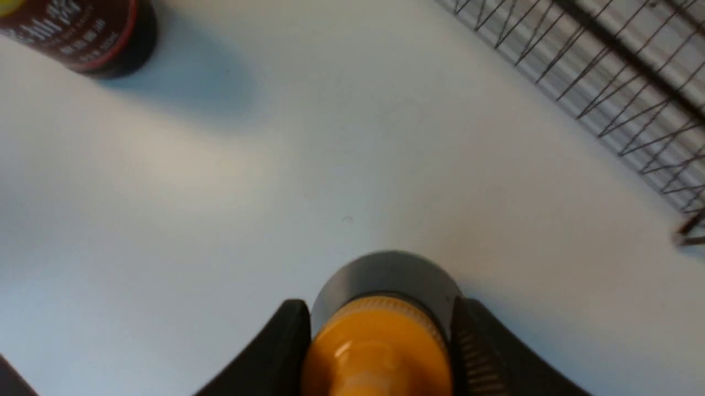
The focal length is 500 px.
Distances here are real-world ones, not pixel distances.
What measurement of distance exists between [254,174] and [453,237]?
125 millimetres

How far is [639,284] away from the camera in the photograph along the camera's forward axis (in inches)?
10.93

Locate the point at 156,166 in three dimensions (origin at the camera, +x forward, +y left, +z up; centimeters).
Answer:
(31.2, 12.8, 2.5)

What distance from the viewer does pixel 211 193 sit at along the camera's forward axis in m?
0.307

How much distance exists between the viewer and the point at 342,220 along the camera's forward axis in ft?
0.975

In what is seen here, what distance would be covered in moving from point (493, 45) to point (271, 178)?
153mm

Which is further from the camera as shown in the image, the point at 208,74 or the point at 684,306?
the point at 208,74

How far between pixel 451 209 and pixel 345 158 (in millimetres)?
70

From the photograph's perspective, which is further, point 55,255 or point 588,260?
point 55,255

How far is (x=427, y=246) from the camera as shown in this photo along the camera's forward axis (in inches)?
11.46

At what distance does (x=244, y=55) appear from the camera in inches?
12.16

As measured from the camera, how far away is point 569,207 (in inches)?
11.15

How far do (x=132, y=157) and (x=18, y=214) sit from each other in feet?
0.277

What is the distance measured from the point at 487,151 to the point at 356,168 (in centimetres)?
7.7

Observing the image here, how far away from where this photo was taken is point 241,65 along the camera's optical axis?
309 millimetres

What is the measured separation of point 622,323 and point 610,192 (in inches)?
2.87

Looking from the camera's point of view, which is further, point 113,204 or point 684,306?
point 113,204

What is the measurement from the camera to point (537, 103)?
287 mm

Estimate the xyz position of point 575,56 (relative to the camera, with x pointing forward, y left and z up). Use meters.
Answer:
(0.286, -0.121, 0.086)

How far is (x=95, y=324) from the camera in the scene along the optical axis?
311 millimetres

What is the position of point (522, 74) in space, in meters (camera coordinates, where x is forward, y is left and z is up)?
(0.289, -0.092, 0.077)
